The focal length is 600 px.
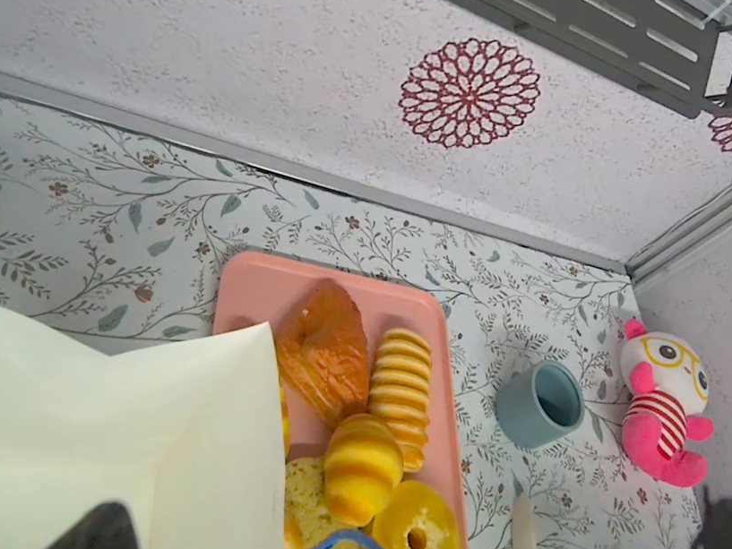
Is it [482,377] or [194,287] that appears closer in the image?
[194,287]

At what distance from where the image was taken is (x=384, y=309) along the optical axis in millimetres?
705

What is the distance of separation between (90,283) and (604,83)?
57.9cm

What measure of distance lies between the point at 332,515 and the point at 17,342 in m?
0.34

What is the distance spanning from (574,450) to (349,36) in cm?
53.0

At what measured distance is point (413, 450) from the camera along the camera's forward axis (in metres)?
0.60

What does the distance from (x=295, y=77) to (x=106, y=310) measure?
289 millimetres

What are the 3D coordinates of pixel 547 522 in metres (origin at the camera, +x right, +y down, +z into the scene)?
(0.203, 0.252, 0.684)

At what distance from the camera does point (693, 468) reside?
72.3 centimetres

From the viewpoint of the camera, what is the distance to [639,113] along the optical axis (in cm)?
71.0

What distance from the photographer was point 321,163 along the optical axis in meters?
0.77

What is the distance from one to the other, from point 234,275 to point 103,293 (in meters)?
0.12

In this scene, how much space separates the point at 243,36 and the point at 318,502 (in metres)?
0.42

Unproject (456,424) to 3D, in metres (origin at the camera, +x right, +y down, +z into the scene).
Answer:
(0.100, 0.148, 0.672)

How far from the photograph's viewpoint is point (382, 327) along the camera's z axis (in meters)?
0.69

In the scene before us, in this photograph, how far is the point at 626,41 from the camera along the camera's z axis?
0.51 meters

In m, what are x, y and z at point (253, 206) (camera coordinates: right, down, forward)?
(-0.125, -0.075, 0.689)

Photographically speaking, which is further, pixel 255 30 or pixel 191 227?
pixel 191 227

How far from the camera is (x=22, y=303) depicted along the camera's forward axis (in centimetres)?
54.8

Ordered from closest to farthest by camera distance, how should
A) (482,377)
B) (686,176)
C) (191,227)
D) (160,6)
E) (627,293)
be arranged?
(160,6), (191,227), (482,377), (686,176), (627,293)

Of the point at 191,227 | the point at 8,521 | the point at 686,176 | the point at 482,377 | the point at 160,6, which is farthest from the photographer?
the point at 686,176

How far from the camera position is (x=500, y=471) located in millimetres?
683

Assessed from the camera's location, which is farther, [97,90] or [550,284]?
[550,284]
